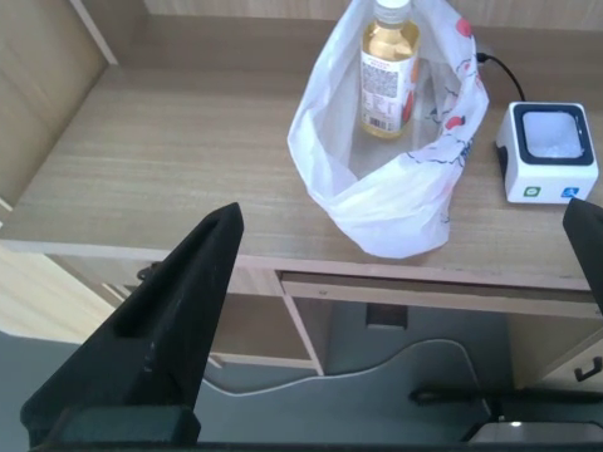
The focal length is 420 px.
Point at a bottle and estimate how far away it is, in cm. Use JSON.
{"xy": [390, 45], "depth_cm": 45.5}
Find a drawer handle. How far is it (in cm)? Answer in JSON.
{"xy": [582, 377], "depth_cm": 83.6}
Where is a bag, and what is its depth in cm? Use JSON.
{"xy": [381, 182], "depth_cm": 39.0}
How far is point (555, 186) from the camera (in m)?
0.481
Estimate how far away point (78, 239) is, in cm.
48.8
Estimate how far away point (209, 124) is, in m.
0.588
